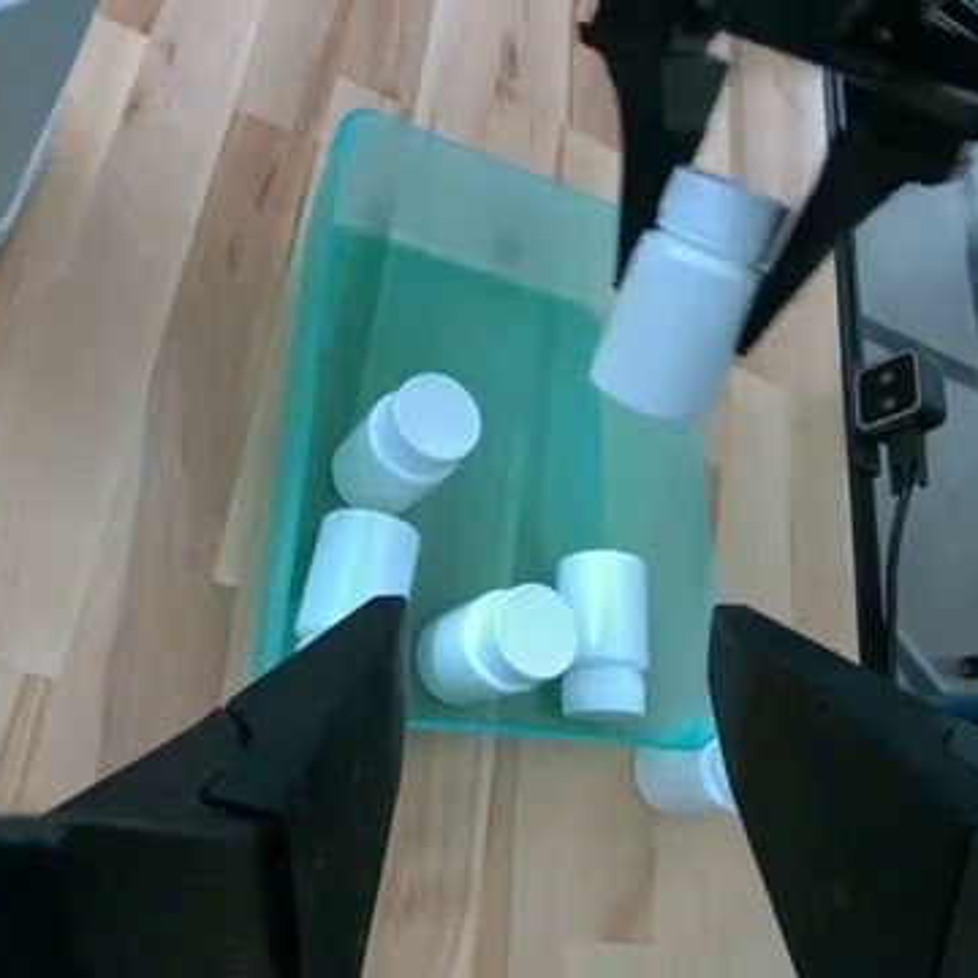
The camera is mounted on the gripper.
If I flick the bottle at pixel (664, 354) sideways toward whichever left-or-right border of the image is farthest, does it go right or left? left
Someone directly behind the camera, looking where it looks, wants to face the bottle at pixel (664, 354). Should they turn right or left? right
